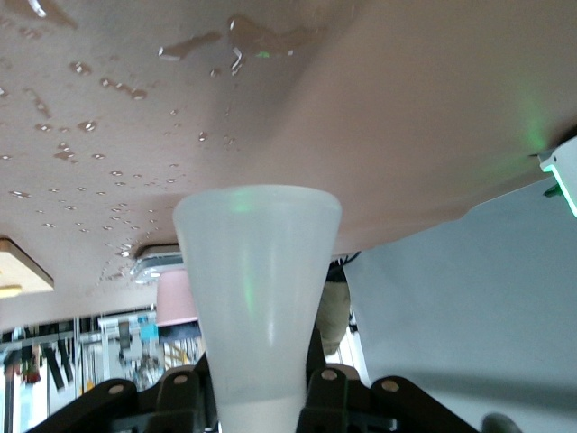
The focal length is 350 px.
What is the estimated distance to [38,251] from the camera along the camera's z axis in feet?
1.567

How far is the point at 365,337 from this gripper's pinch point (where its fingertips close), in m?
2.085

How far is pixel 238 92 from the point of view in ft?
0.735

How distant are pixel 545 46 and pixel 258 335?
0.268 m

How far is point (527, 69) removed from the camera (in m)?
0.259

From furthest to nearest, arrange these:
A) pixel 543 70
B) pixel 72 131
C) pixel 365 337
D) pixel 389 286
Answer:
pixel 365 337 > pixel 389 286 > pixel 543 70 > pixel 72 131

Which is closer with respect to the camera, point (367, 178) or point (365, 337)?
point (367, 178)

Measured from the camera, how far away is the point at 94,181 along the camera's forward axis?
0.310m

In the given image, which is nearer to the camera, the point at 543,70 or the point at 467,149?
the point at 543,70

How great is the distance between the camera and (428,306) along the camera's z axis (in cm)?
163.8

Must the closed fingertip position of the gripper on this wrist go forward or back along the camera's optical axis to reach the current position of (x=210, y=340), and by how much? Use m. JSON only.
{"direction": "back", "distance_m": 0.032}

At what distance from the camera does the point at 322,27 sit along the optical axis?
0.602 feet

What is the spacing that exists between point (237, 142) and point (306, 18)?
128mm

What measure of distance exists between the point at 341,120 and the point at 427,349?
1664 millimetres

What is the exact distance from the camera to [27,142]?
0.235 metres

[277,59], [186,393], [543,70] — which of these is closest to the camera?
[186,393]

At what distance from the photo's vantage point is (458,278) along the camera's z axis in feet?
4.873

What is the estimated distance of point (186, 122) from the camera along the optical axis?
24.6 cm

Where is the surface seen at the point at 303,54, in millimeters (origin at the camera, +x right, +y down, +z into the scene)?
(7, -95, 202)

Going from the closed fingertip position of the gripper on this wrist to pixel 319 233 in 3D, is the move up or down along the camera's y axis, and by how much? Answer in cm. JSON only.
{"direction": "up", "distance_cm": 5.4}

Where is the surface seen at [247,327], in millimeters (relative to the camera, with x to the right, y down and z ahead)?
(-15, 39, 124)

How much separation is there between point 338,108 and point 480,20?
4.07 inches

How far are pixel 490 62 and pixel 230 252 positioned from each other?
0.771ft

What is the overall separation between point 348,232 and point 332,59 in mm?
569

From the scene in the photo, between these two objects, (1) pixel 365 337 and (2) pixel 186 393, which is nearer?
(2) pixel 186 393

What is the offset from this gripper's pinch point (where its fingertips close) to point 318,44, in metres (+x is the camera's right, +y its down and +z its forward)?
(0.027, -0.157, 0.032)

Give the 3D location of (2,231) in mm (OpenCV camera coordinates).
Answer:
(-316, 15, 378)
